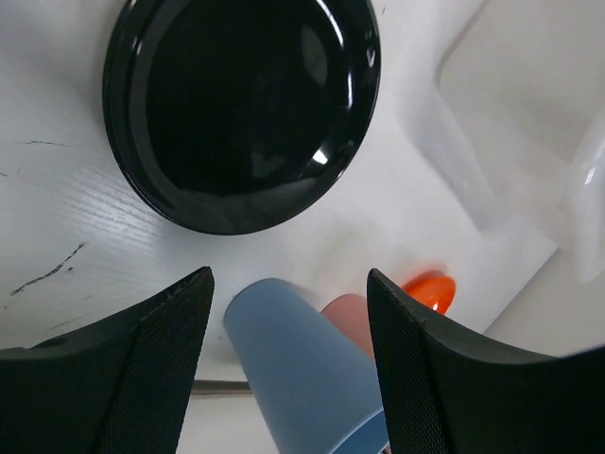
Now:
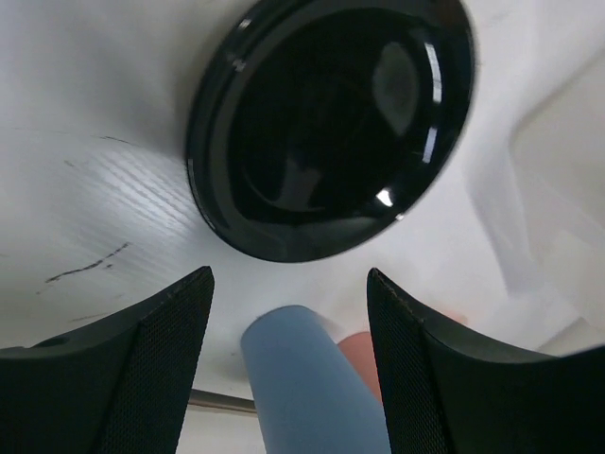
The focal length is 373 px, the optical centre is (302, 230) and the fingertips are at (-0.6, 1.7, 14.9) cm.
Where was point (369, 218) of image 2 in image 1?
[312, 178]
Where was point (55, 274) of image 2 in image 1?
[18, 286]
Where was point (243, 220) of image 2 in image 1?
[186, 199]
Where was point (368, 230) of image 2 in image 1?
[314, 190]
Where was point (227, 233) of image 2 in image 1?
[174, 214]
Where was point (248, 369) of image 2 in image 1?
[237, 352]
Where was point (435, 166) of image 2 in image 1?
[363, 116]
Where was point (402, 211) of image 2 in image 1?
[344, 166]
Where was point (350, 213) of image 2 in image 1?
[293, 177]
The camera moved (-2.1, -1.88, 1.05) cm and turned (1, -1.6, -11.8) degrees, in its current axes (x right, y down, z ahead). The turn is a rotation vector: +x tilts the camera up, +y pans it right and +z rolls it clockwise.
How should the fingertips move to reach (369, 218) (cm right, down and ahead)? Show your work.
In image 1: (312, 178)
Lens distortion: small
Corrected for the turn = (312, 178) rotated by (-1, 1.6, 11.8) degrees = (332, 189)
Parallax in x = 332 − 369 = -37 px
Pixels from centre = 332 − 302 = 30 px
Depth = (focal length × move right − pixels from centre × move ahead) ÷ parallax = (373 × (-2.1) − 30 × 1.05) ÷ (-37) = (-783.3 − 31.5) ÷ (-37) = -814.8 ÷ (-37) = 22.0 cm
Right of the camera = (x − centre x) × depth ÷ focal length = (369 − 302) × 22.0 ÷ 373 = 4.0 cm
Down from the camera = (y − centre y) × depth ÷ focal length = (218 − 230) × 22.0 ÷ 373 = -0.7 cm
Offset = (right, down, depth) − fingertips = (4.0, -0.7, 22.0) − (-0.6, 1.7, 14.9) = (4.6, -2.4, 7.1) cm
If I closed now, would that point be between the fingertips? no
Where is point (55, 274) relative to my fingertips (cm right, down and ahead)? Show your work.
In image 1: (18, 286)
Lens distortion: small
Corrected for the turn = (18, 286) rotated by (-1, 1.6, 11.8) degrees = (28, 234)
Parallax in y = 234 − 274 = -40 px
Pixels from centre = 234 − 230 = 4 px
Depth = (focal length × move down − pixels from centre × move ahead) ÷ parallax = (373 × (-1.88) − 4 × 1.05) ÷ (-40) = (-701.24 − 4.2) ÷ (-40) = -705.44 ÷ (-40) = 17.6 cm
Right of the camera = (x − centre x) × depth ÷ focal length = (55 − 302) × 17.6 ÷ 373 = -11.7 cm
Down from the camera = (y − centre y) × depth ÷ focal length = (274 − 230) × 17.6 ÷ 373 = 2.1 cm
Offset = (right, down, depth) − fingertips = (-11.7, 2.1, 17.6) − (-0.6, 1.7, 14.9) = (-11.1, 0.4, 2.7) cm
If I closed now, would that point be between the fingertips? no
